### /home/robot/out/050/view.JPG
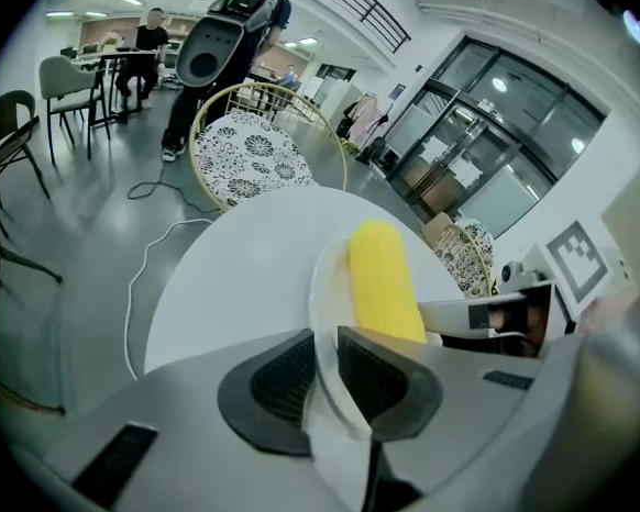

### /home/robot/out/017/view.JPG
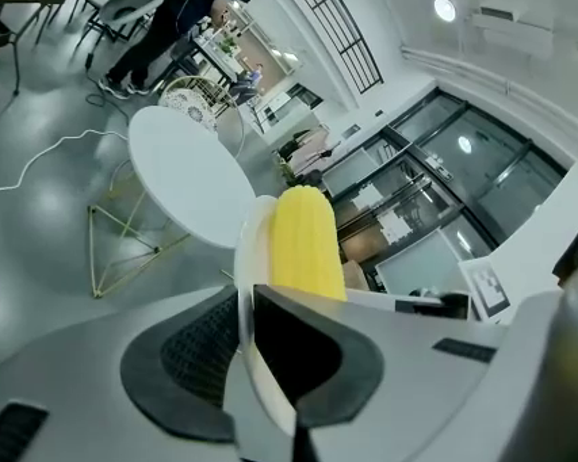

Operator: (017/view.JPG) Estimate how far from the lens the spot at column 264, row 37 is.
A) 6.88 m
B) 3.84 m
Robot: B)
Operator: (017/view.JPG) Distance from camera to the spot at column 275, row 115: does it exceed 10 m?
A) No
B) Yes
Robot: A)
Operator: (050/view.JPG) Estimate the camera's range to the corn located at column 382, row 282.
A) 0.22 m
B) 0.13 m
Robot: B)
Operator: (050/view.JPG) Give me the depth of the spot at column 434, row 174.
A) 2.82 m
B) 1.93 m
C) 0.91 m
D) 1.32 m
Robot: A)
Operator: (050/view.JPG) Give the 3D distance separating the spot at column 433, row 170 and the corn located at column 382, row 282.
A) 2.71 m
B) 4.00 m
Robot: B)
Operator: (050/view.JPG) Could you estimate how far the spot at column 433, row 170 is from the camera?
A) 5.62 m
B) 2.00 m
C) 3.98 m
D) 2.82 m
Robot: D)
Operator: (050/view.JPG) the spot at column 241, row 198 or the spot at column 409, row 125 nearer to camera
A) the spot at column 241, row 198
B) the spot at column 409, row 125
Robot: A)
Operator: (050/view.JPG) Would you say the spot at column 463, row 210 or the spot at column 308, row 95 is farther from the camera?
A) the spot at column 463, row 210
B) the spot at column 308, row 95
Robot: B)
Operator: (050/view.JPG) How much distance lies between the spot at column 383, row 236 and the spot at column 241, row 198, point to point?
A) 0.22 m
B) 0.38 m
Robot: B)
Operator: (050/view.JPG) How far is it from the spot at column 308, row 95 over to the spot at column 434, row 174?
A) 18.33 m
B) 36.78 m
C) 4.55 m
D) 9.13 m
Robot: C)
